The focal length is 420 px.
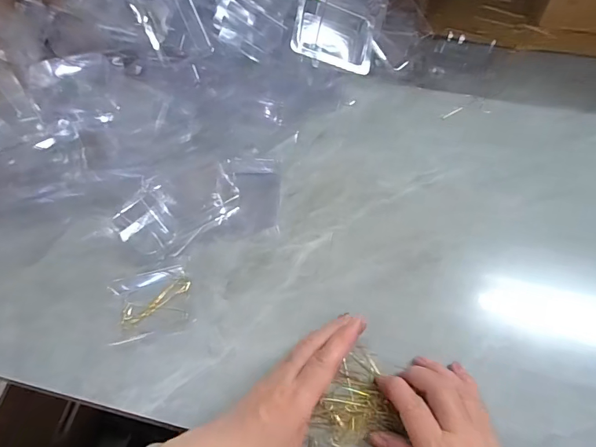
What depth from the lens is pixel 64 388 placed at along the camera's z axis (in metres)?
0.356

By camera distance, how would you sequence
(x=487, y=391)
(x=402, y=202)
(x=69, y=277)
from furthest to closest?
(x=402, y=202)
(x=69, y=277)
(x=487, y=391)

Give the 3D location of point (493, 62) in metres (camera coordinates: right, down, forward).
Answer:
(0.263, -0.216, 0.566)

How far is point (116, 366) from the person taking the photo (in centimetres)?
36.4

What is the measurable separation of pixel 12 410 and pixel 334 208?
657 millimetres

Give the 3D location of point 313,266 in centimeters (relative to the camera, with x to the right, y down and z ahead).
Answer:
(1.5, 4.2, 41.4)

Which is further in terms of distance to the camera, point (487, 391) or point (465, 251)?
point (465, 251)

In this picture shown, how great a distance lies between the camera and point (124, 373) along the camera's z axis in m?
0.361

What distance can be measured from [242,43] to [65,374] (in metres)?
0.385

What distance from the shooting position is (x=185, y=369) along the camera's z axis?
364 mm

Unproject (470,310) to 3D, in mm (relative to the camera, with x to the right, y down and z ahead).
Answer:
(159, 80, 389)

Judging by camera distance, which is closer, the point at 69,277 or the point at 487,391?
the point at 487,391

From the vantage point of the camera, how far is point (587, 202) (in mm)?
444

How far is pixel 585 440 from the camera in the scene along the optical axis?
0.341 meters

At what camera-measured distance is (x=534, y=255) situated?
413mm

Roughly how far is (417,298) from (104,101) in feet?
1.251

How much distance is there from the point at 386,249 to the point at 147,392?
25.5cm

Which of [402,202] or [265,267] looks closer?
[265,267]

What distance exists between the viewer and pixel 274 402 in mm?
295

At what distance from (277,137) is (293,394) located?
0.299 metres

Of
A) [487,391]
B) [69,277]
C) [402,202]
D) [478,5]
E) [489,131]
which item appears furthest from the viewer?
[478,5]

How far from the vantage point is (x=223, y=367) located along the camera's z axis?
0.365 m
